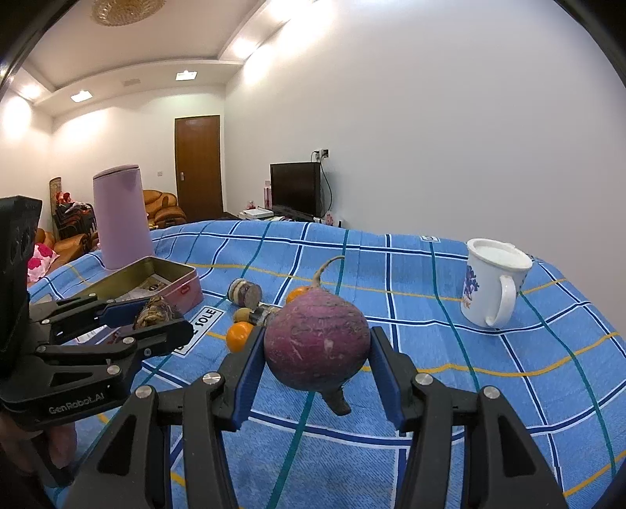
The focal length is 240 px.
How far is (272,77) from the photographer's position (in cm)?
210.4

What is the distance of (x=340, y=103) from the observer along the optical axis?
1501mm

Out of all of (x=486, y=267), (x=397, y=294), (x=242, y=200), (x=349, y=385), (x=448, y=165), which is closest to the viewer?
(x=349, y=385)

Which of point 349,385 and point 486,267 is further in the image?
point 486,267

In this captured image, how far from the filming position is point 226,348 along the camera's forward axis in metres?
0.233

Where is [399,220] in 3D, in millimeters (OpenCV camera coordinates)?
(521, -308, 1417)

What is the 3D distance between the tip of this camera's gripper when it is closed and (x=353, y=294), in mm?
215

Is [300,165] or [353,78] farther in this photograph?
[300,165]

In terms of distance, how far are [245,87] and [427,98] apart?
2.956 meters

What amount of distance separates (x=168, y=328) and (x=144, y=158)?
4564 millimetres

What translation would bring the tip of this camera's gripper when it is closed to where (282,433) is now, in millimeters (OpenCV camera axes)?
(-26, 85, 18)

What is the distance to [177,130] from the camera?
3.221 meters

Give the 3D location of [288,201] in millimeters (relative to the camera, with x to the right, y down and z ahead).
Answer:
(-249, -627, 2132)

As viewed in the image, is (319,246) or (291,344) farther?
(319,246)

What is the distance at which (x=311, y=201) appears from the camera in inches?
73.54

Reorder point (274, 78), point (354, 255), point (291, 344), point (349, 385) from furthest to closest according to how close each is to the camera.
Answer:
1. point (274, 78)
2. point (354, 255)
3. point (349, 385)
4. point (291, 344)

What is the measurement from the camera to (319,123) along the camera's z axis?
1.740 meters

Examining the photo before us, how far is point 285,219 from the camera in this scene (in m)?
2.120

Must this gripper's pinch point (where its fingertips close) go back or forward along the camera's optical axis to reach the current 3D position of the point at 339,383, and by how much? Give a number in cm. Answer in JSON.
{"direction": "back", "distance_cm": 3.4}

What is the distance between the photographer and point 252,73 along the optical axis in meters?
2.446

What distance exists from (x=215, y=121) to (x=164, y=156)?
113.9 centimetres

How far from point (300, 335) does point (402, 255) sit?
323 millimetres

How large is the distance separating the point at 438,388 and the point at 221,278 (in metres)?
0.371

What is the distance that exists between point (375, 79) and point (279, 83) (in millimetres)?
1371

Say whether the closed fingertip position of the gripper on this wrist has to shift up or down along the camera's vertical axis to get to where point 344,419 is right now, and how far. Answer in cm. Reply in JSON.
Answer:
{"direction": "down", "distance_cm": 7.9}

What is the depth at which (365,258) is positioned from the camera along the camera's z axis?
38.8cm

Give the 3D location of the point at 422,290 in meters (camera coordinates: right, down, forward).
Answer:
(0.164, 0.032, 0.343)
